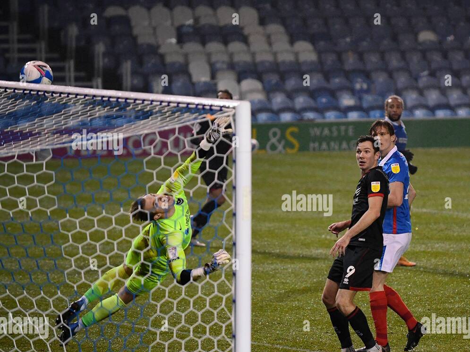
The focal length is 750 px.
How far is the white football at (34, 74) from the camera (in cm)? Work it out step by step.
Edges: (19, 73), (52, 73)
Physical size ≈ 26.3 cm
Size in the image = 52 - 19 = 33 px
Distance = focal length × physical size / size in the image = 750 × 26.3 / 33 = 597.7 cm
